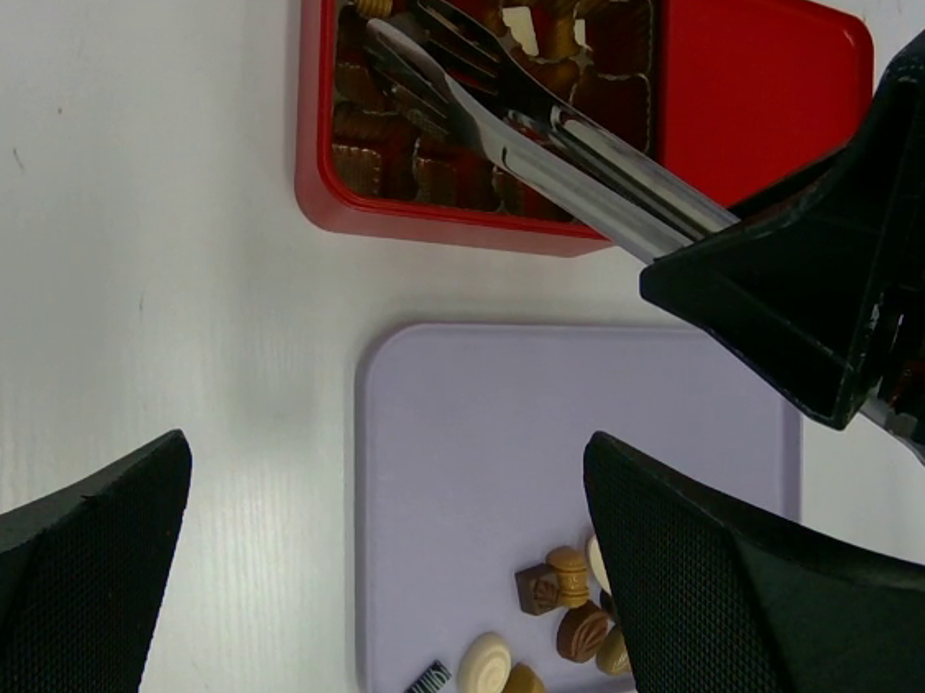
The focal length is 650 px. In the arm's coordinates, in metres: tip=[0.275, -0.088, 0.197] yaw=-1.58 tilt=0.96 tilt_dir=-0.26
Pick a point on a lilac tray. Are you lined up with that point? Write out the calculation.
Lilac tray: pixel (477, 417)
Going straight down, the gripper lands at: (267, 423)
Offset right in the image ≈ 0.116 m
Offset up in the image ≈ 0.001 m
Image right, in the arm's axes = (cos(yaw), sin(yaw)) = (cos(-1.58), sin(-1.58)) = (-0.009, -1.000)
Image up, in the arm's axes = (-sin(yaw), cos(yaw)) = (1.000, -0.009)
Move = offset right * image right + offset up * image up = 0.116 * (-0.009, -1.000) + 0.001 * (1.000, -0.009) = (0.000, -0.116) m
Goal = tip + move = (0.275, -0.088) + (0.000, -0.116) = (0.275, -0.204) m
Distance to move = sqrt(0.000^2 + (-0.116)^2) = 0.116 m
Lined up (within 0.02 m)? 0.116 >= 0.02, so no
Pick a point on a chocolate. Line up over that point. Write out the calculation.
Chocolate: pixel (584, 628)
Going straight down, the gripper lands at: (267, 423)
Offset right in the image ≈ 0.179 m
Offset up in the image ≈ -0.120 m
Image right, in the arm's axes = (cos(yaw), sin(yaw)) = (cos(-1.58), sin(-1.58)) = (-0.009, -1.000)
Image up, in the arm's axes = (-sin(yaw), cos(yaw)) = (1.000, -0.009)
Move = offset right * image right + offset up * image up = 0.179 * (-0.009, -1.000) + (-0.120) * (1.000, -0.009) = (-0.122, -0.178) m
Goal = tip + move = (0.275, -0.088) + (-0.122, -0.178) = (0.153, -0.266) m
Distance to move = sqrt((-0.122)^2 + (-0.178)^2) = 0.216 m
Lined up before moving (within 0.02 m)? 0.216 >= 0.02, so no
